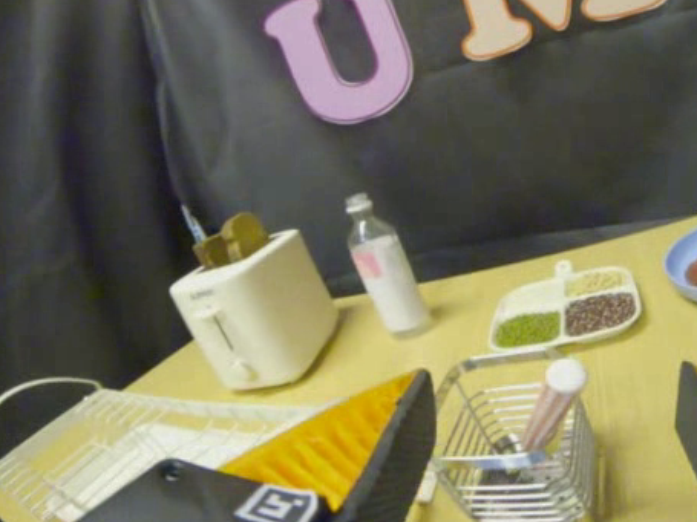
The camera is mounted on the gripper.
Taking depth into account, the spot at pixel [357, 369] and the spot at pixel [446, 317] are 5.8 inches apart.
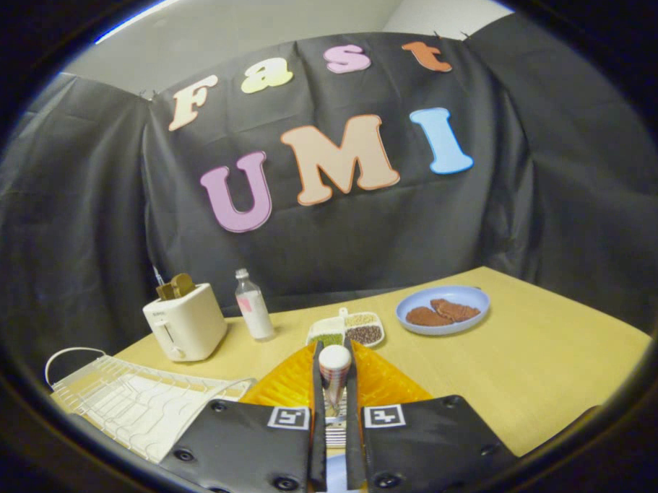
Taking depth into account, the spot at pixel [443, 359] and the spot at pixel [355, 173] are 28.2 inches apart.
